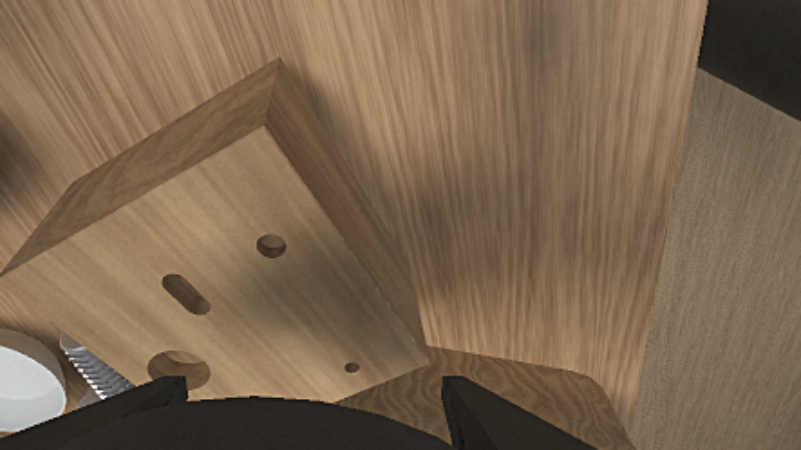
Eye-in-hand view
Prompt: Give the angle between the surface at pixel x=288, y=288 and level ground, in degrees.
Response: 0°.

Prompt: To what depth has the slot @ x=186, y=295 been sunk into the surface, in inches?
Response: 0.3 inches.

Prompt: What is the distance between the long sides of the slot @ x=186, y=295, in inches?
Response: 0.3 inches.

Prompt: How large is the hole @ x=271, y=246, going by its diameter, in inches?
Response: 0.3 inches.

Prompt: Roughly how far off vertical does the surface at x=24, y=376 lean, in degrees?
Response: 90°.

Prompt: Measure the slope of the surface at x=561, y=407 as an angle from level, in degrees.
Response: 90°.

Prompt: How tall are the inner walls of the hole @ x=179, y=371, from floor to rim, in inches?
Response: 0.5 inches.

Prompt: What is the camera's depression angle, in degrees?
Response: 56°.

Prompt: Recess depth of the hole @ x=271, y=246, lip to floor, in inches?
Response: 0.2 inches.

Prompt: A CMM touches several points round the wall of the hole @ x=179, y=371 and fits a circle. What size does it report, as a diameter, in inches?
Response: 0.8 inches.

